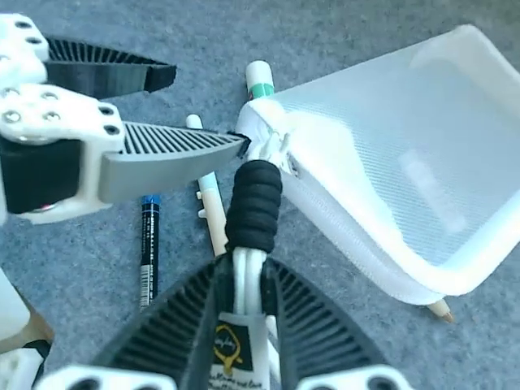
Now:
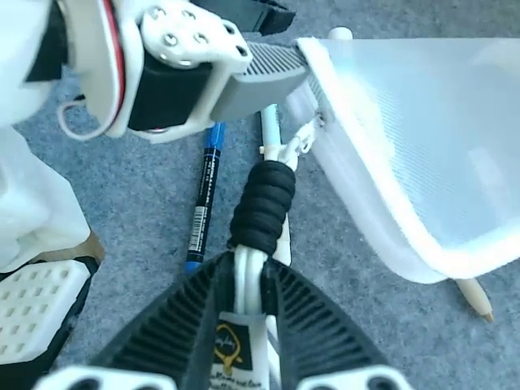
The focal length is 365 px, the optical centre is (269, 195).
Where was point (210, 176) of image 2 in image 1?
[150, 232]
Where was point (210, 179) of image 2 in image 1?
[151, 235]
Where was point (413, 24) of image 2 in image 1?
[326, 45]
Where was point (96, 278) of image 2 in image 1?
[48, 362]
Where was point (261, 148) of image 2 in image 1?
[198, 193]
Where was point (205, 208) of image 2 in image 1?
[150, 266]
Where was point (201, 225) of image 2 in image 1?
[148, 284]
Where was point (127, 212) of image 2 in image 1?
[72, 285]
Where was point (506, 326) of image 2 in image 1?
[468, 322]
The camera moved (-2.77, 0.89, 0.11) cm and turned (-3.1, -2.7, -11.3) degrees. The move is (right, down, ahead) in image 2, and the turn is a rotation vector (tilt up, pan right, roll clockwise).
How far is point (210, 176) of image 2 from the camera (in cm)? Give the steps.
Match in image 1: (150, 232)
Lens distortion: small
Corrected for the turn = (150, 232) rotated by (3.1, 2.7, 11.3) degrees = (166, 190)
Parallax in x = 166 - 210 = -44 px
Pixels from centre = 166 - 269 = -103 px
Depth = (focal length · move right - pixels from centre · move ahead) / parallax = (365 · (-2.77) - (-103) · 0.11) / (-44) = (-1011.05 - (-11.33)) / (-44) = -999.72 / (-44) = 22.7 cm
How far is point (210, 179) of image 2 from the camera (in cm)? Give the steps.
Match in image 1: (151, 235)
Lens distortion: small
Corrected for the turn = (151, 235) rotated by (3.1, 2.7, 11.3) degrees = (166, 193)
Parallax in x = 166 - 210 = -44 px
Pixels from centre = 166 - 269 = -103 px
Depth = (focal length · move right - pixels from centre · move ahead) / parallax = (365 · (-2.77) - (-103) · 0.11) / (-44) = (-1011.05 - (-11.33)) / (-44) = -999.72 / (-44) = 22.7 cm
